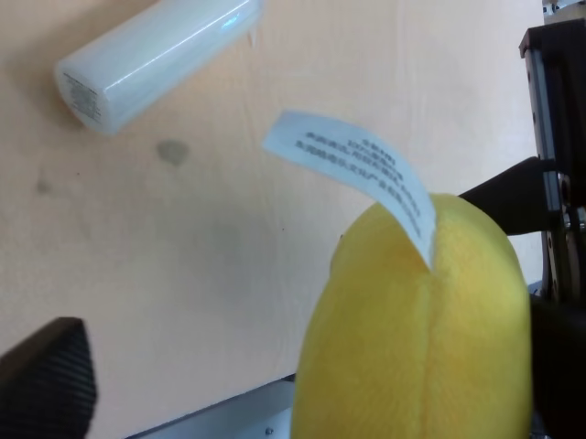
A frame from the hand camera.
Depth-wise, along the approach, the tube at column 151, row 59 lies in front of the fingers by 24 cm.
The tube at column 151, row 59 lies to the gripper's left.
